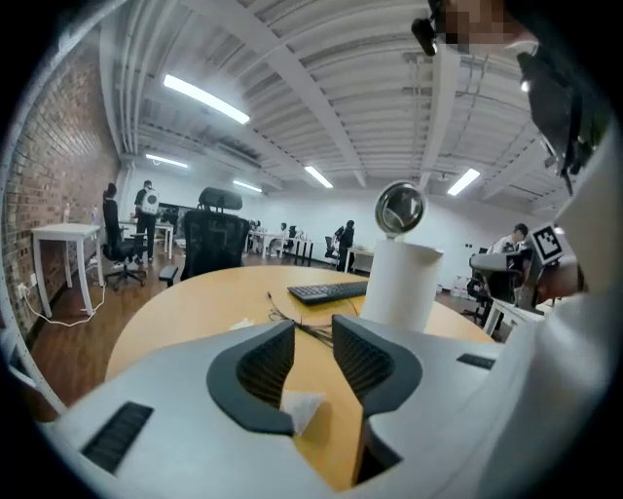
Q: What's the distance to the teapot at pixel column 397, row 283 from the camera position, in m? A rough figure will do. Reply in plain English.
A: The depth of the teapot at pixel column 397, row 283 is 0.22 m.
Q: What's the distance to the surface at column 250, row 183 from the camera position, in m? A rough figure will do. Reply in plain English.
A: The depth of the surface at column 250, row 183 is 4.48 m.
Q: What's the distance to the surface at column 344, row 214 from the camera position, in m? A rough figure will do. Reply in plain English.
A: The depth of the surface at column 344, row 214 is 4.28 m.
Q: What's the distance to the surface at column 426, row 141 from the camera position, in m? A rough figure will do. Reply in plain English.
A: The depth of the surface at column 426, row 141 is 1.81 m.
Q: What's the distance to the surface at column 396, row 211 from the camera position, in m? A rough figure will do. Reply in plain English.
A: The depth of the surface at column 396, row 211 is 0.29 m.
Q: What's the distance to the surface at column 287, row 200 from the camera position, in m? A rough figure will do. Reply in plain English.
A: The depth of the surface at column 287, row 200 is 5.02 m.
